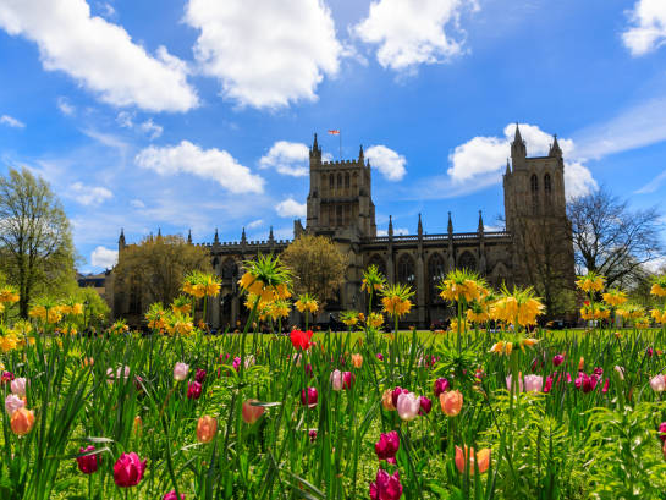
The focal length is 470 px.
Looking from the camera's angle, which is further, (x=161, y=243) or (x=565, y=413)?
(x=161, y=243)

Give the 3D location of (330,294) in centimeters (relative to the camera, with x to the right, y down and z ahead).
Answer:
(-20, 382, 4061)

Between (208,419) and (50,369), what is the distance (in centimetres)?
167

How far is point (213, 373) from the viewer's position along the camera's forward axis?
372 cm

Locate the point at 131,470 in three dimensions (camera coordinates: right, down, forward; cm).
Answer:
(-58, 63, 135)

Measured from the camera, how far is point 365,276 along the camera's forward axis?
13.2 feet

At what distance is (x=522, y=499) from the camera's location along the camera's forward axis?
1833 millimetres

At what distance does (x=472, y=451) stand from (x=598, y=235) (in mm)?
34850

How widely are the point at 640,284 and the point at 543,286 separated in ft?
19.1

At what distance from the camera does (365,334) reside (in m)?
4.34

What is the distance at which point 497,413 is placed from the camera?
8.76ft

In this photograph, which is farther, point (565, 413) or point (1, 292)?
point (1, 292)

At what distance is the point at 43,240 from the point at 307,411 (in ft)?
114

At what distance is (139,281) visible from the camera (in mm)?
43582

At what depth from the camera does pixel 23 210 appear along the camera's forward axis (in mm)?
31002

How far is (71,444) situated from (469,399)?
242cm

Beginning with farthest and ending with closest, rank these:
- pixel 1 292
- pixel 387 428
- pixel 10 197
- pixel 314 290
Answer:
pixel 314 290 → pixel 10 197 → pixel 1 292 → pixel 387 428

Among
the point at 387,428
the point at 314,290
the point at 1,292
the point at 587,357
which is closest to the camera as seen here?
the point at 387,428

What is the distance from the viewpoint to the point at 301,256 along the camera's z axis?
131 ft

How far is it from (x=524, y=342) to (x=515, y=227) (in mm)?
50748

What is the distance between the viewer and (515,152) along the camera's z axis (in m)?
56.1

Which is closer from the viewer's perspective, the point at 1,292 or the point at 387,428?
the point at 387,428

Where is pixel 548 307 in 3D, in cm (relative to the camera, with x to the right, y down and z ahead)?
(1385, 370, 2984)
